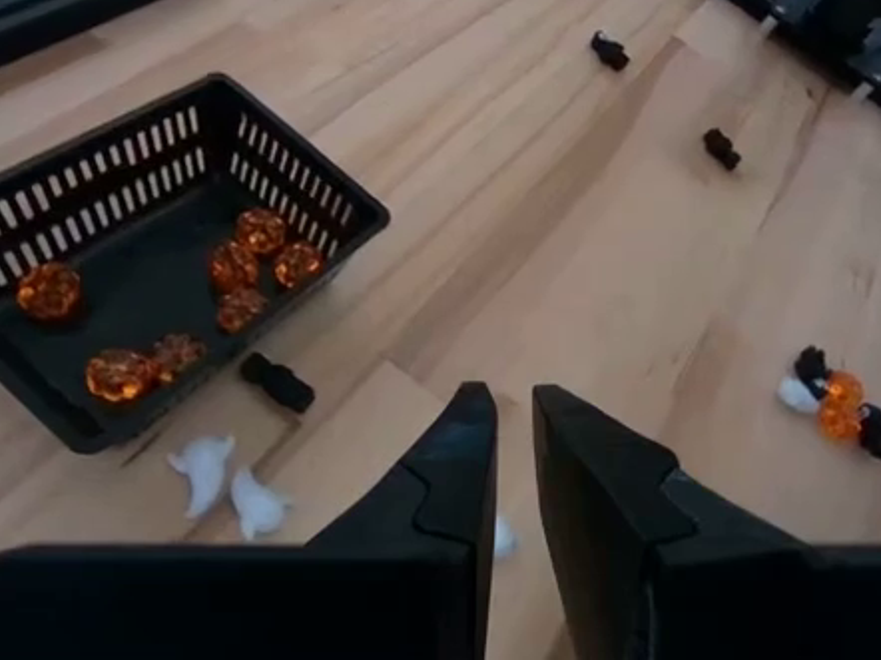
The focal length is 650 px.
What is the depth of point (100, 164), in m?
0.277
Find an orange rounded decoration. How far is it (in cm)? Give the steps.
Position in the image: (260, 228)
Edges: (236, 232), (286, 232)
Size in the image = 286 − 236 = 50 px
Real size ≈ 2.4 cm
Distance from the camera = focal length × real size / size in the image = 650 × 2.4 / 50 = 31.2 cm
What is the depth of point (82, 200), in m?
0.277
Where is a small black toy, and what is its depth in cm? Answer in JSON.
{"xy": [266, 373], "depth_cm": 28.2}
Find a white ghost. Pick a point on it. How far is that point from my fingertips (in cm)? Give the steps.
Where the fingertips would meet: pixel (526, 419), depth ≈ 11.0 cm
White ghost: pixel (204, 457), depth ≈ 25.9 cm
Forward = object depth − fingertip depth = 25.9 − 11.0 = 14.9 cm
Right of the fingertips ≈ -11.6 cm
Down from the fingertips ≈ 4.2 cm
Total distance = √(forward² + right² + down²) = √(14.9² + (-11.6)² + 4.2²) = 19.3 cm
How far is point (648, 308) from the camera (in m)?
0.389
